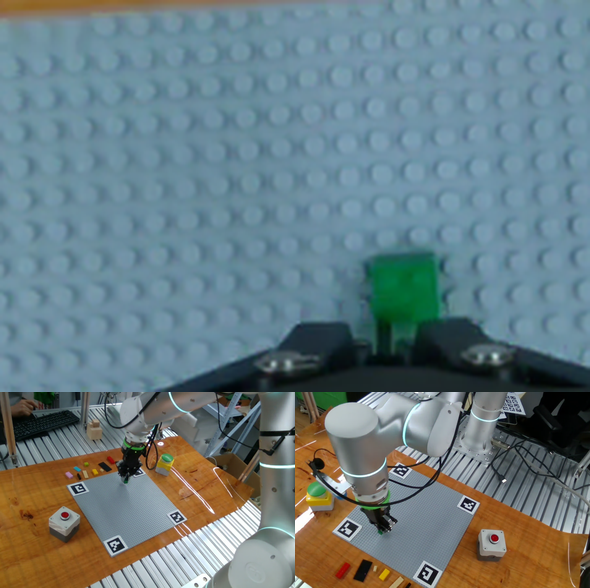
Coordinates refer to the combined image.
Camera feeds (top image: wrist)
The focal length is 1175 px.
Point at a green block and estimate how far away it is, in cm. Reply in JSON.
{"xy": [403, 296], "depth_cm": 28.0}
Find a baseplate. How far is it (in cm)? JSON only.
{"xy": [202, 152], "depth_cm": 28.7}
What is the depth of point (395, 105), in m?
0.29
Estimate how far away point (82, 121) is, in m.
0.29
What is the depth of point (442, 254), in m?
0.29
